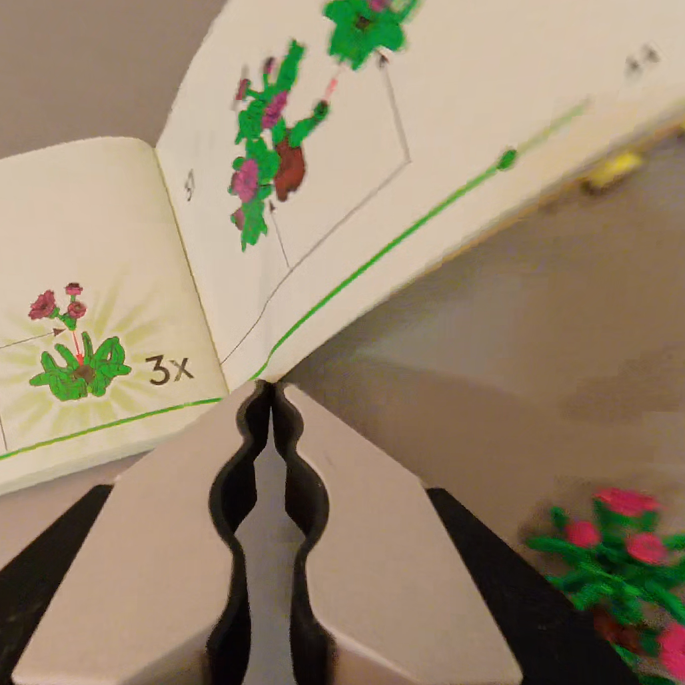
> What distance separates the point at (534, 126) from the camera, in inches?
4.4
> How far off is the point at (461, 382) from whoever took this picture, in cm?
19.5
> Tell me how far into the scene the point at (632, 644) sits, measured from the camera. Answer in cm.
15.3
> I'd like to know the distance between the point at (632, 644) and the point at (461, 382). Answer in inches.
3.7
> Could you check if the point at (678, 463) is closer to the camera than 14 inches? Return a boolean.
true
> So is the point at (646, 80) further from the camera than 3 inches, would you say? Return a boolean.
true
